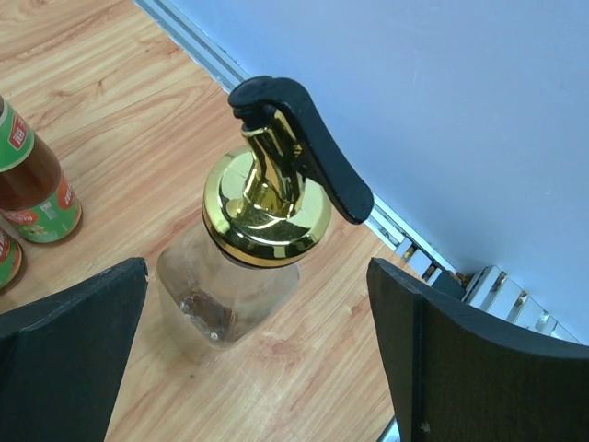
Q: Find the difference in distance from the camera, point (487, 18) versus point (350, 205). A rough figure will do. Answer in a sentence.
A: Point (487, 18) sits deeper in the scene than point (350, 205), by 21 cm.
Q: Determine whether point (318, 373) is located at a distance greater than 19 cm from the camera. Reply YES or NO.
A: YES
Q: Camera distance of point (583, 213)? A rough figure will do. Answer in a sentence.
A: The range from the camera to point (583, 213) is 34 cm.
Q: I'd like to know the distance between point (487, 18) and point (357, 328). A rough figure will do. Answer in a sentence.
A: The distance of point (487, 18) from point (357, 328) is about 27 cm.
Q: distance camera point (208, 98)
A rough figure will do. Answer in a sentence.
A: Point (208, 98) has a depth from the camera of 42 cm.
Q: Guess how far point (357, 328) is from the lens. A rough figure will do. Answer in a sentence.
A: The picture puts point (357, 328) at a depth of 38 cm.
Q: How much distance separates the camera from point (78, 125)? A rough figure will do. Answer in a sentence.
A: The camera sees point (78, 125) at a depth of 37 cm.
